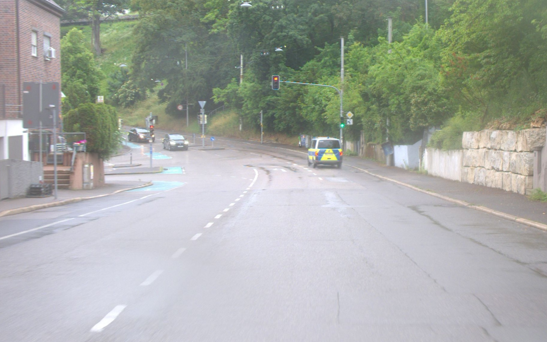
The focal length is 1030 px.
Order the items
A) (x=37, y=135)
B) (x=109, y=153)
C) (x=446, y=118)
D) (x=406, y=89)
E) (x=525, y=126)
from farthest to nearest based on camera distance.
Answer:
(x=406, y=89)
(x=446, y=118)
(x=109, y=153)
(x=37, y=135)
(x=525, y=126)

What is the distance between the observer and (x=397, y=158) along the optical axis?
218 ft

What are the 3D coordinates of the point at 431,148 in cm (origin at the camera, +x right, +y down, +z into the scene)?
(849, -122, 5567)

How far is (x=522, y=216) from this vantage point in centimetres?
2280

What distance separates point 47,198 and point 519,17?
17.4m

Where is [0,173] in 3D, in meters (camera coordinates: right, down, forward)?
(-8.17, 0.08, 30.87)

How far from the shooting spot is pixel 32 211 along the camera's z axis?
2701 centimetres

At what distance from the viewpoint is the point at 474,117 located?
48.0 metres

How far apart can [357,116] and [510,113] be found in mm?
36315

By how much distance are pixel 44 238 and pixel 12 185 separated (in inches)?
579

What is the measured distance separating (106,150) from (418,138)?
842 inches

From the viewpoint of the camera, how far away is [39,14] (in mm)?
45799

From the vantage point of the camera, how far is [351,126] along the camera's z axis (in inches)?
3017

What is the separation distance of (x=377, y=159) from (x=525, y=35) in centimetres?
3626

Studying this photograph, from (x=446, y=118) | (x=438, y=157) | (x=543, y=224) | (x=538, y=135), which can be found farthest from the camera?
(x=446, y=118)

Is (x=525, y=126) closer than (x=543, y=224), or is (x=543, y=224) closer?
(x=543, y=224)

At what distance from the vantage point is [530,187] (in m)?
31.1

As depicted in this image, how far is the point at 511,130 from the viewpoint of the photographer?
123 feet

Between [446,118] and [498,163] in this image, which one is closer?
[498,163]

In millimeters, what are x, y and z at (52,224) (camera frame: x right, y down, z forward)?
(-4661, 1128, 21813)

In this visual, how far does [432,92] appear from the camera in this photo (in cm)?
5677

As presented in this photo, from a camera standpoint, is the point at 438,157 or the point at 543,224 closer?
the point at 543,224

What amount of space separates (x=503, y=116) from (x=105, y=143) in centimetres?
1735
